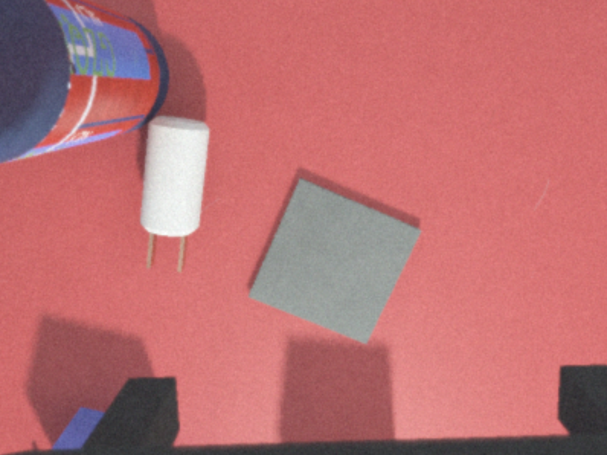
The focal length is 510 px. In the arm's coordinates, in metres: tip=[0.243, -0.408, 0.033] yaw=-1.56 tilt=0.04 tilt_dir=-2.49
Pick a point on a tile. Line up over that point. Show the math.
Tile: at (334, 261)
Spot straight below the gripper: (336, 247)
Error right in the picture ≈ -0.001 m
Error up in the picture ≈ -0.007 m
Picture right, in the arm's axes = (cos(yaw), sin(yaw)) = (cos(-1.56), sin(-1.56)) = (0.011, -1.000)
Picture up, in the arm's axes = (-sin(yaw), cos(yaw)) = (1.000, 0.011)
Move = error right * picture right + error up * picture up = -0.001 * (0.011, -1.000) + (-0.007) * (1.000, 0.011) = (-0.007, 0.001) m
Goal = tip + move = (0.243, -0.408) + (-0.007, 0.001) = (0.236, -0.407) m
Distance to move = sqrt((-0.007)^2 + 0.001^2) = 0.007 m
Lined up to begin with (within 0.02 m)? 0.007 < 0.02, so yes
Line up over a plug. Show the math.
Plug: at (173, 180)
Spot straight below the gripper: (336, 247)
Error right in the picture ≈ -0.064 m
Error up in the picture ≈ 0.035 m
Picture right, in the arm's axes = (cos(yaw), sin(yaw)) = (cos(-1.56), sin(-1.56)) = (0.011, -1.000)
Picture up, in the arm's axes = (-sin(yaw), cos(yaw)) = (1.000, 0.011)
Move = error right * picture right + error up * picture up = -0.064 * (0.011, -1.000) + 0.035 * (1.000, 0.011) = (0.034, 0.064) m
Goal = tip + move = (0.243, -0.408) + (0.034, 0.064) = (0.277, -0.344) m
Distance to move = sqrt(0.034^2 + 0.064^2) = 0.072 m
Lined up to begin with (within 0.02 m)? 0.072 >= 0.02, so no
